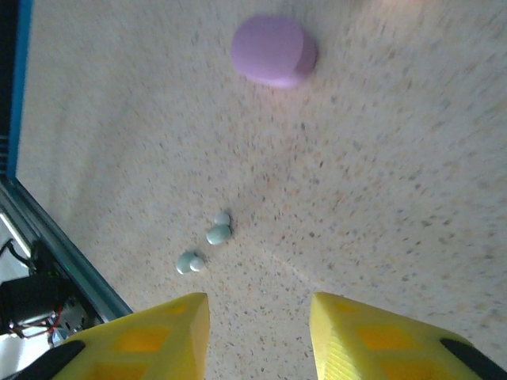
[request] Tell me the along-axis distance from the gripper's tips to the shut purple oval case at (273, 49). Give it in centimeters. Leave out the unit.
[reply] 14.6
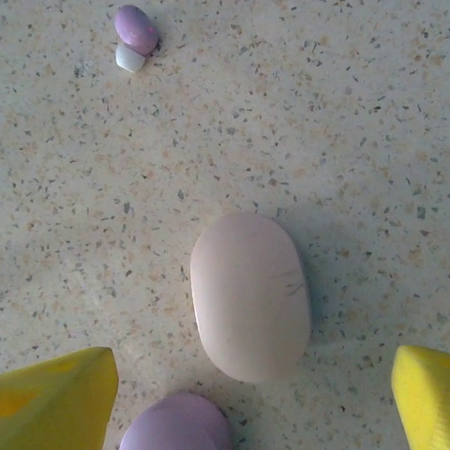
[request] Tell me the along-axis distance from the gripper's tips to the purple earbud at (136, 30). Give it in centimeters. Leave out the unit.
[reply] 10.9
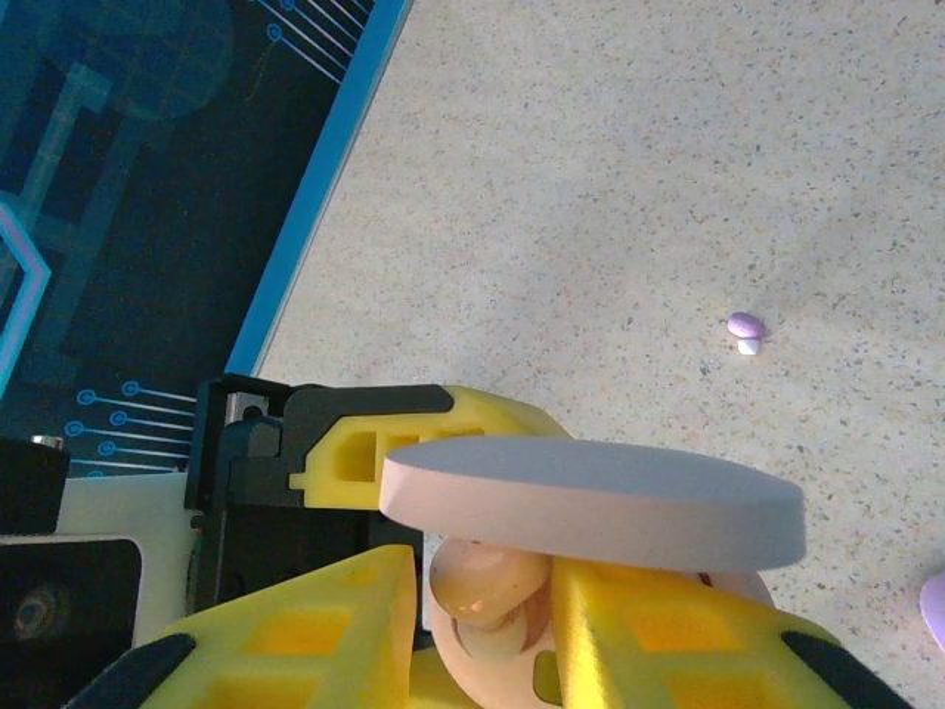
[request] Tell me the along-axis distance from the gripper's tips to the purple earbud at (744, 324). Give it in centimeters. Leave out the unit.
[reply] 25.8
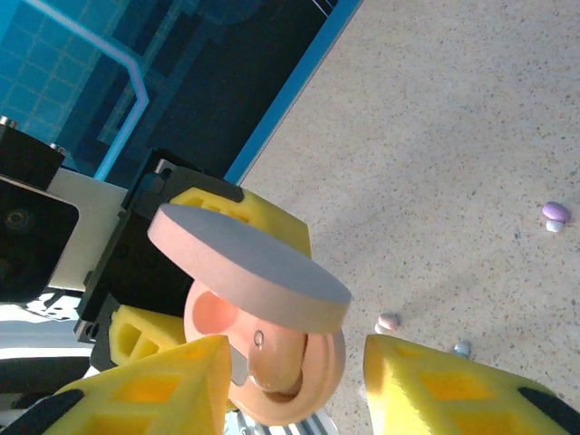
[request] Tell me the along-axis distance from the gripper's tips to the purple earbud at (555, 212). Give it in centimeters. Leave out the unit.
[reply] 21.4
